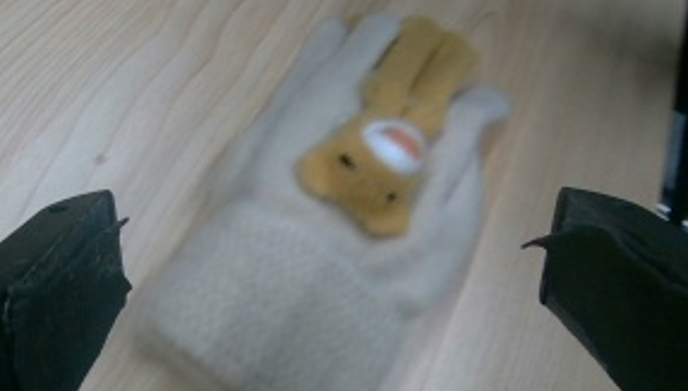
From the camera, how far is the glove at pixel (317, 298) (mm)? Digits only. 159
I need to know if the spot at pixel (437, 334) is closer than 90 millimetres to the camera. No.
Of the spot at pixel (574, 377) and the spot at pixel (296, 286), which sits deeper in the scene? spot at pixel (574, 377)
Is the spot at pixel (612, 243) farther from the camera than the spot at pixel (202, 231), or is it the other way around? spot at pixel (202, 231)
